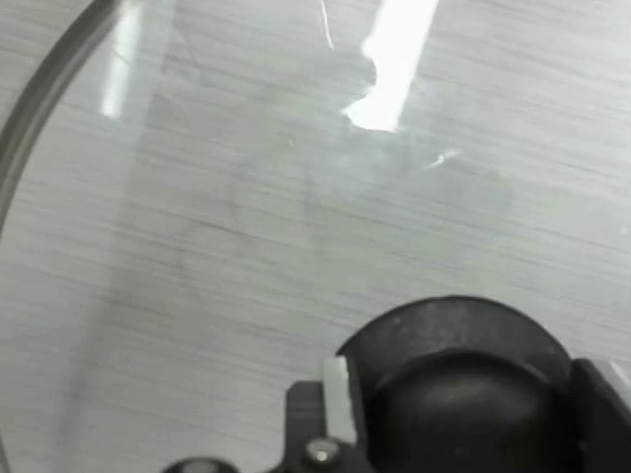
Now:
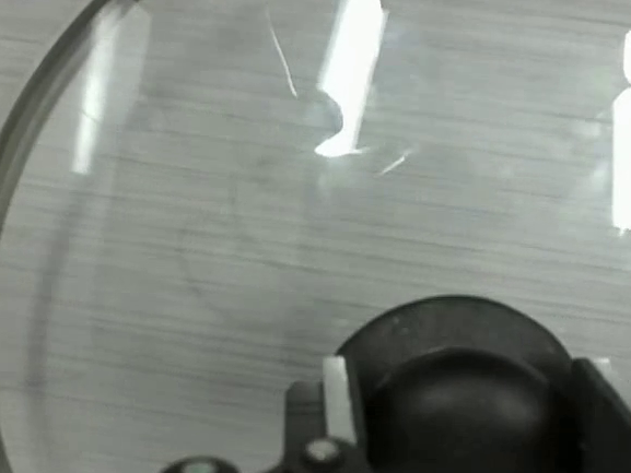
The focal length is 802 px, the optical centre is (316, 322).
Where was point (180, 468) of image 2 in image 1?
on the gripper
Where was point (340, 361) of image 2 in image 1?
on the gripper
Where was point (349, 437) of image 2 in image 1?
on the gripper
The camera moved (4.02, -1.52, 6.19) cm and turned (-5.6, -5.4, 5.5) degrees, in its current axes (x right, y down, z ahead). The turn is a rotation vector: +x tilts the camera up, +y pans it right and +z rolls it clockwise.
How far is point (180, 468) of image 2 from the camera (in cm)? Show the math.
Match in image 1: it moves with the camera, so can't triangulate
Estimated depth ~ 11.8 cm
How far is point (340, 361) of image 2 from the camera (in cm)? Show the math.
Match in image 1: it moves with the camera, so can't triangulate
Estimated depth ~ 16.1 cm
